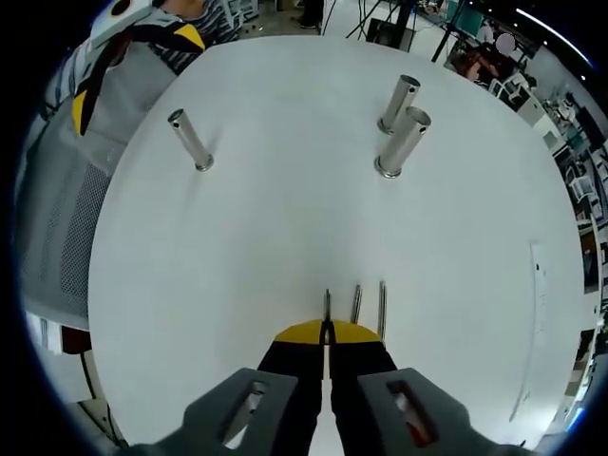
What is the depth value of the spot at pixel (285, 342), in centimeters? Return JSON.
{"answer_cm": 8.5}

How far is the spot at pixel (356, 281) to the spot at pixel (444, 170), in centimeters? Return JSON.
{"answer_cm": 14.9}

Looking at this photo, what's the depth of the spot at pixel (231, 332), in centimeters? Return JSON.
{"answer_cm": 11.7}

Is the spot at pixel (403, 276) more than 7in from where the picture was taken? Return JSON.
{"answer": false}

